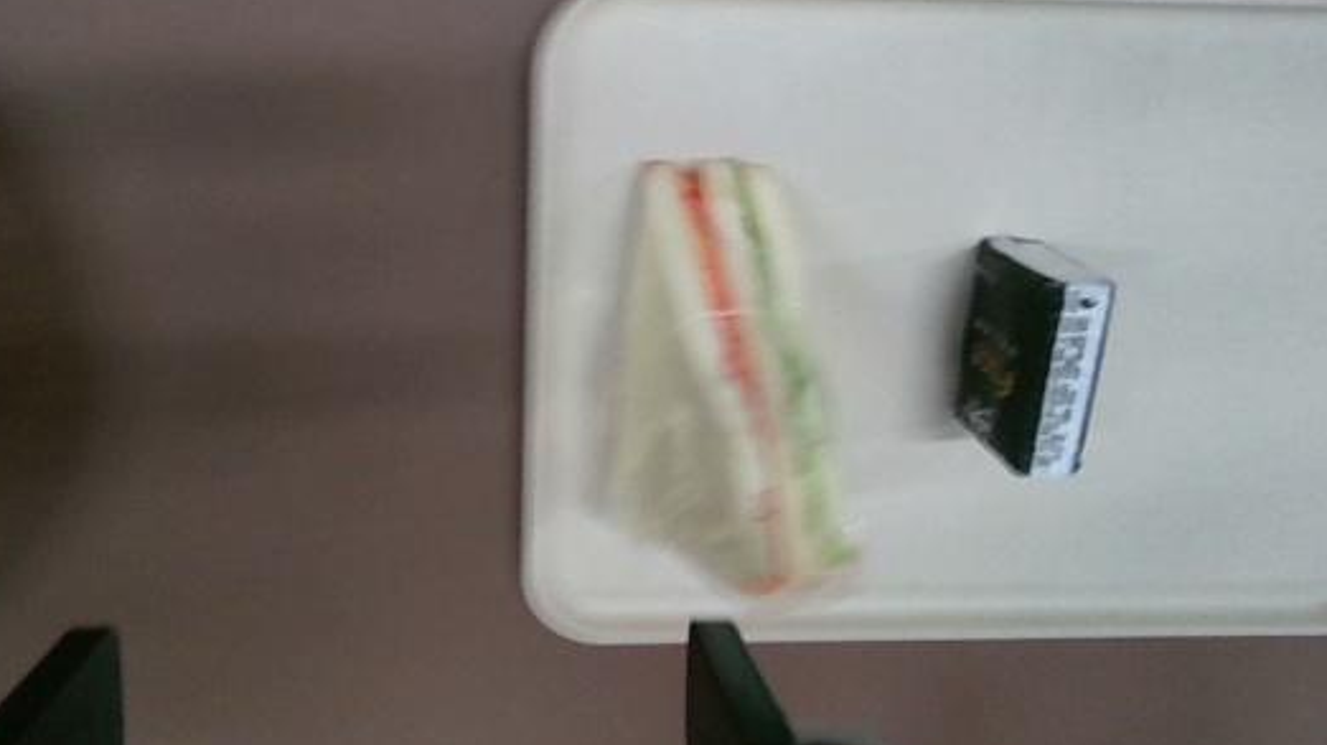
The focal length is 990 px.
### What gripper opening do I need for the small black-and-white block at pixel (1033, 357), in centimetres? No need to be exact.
5 centimetres.

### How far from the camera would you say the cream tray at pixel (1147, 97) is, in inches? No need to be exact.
14 inches.

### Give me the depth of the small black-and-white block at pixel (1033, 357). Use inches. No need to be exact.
14 inches.

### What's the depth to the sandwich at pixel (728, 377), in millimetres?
323 millimetres.

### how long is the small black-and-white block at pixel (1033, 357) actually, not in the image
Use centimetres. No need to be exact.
8 centimetres.

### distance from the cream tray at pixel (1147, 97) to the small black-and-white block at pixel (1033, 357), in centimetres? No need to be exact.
11 centimetres.

